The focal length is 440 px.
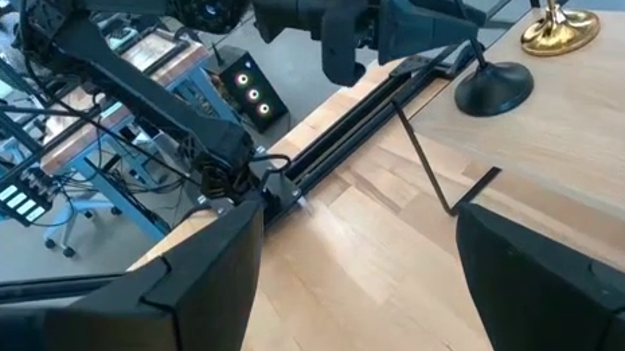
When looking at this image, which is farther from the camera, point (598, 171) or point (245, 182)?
point (245, 182)

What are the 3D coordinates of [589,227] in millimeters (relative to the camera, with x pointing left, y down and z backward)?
(-267, 50, -414)

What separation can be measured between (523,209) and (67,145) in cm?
170.0

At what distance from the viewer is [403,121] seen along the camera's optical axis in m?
0.430

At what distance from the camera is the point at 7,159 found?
6.405ft

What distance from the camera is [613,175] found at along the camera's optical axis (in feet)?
0.904

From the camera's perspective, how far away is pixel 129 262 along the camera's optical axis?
8.166 ft

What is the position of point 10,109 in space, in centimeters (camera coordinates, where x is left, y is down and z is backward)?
(120.7, -26.5, -174.1)

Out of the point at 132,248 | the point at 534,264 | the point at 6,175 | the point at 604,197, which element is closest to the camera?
the point at 534,264

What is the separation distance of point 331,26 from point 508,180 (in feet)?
1.008

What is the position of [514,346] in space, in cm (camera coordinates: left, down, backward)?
(-3.8, 3.2, -8.2)

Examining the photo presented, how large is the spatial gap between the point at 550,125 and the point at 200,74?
1796 millimetres

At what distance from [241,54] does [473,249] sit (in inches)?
103.77

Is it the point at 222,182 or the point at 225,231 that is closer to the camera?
the point at 225,231

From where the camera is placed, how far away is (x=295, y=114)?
273.7 centimetres

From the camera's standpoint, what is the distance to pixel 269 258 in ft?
2.049

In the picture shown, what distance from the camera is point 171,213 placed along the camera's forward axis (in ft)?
7.659

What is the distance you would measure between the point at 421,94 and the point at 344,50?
42.0 cm

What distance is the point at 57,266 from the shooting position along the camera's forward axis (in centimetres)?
292.4

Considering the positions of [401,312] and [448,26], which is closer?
[448,26]

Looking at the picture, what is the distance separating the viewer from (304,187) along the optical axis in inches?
26.88

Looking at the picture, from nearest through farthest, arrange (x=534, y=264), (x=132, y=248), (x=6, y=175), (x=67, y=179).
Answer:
(x=534, y=264), (x=6, y=175), (x=67, y=179), (x=132, y=248)

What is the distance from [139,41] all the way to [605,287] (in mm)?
2428
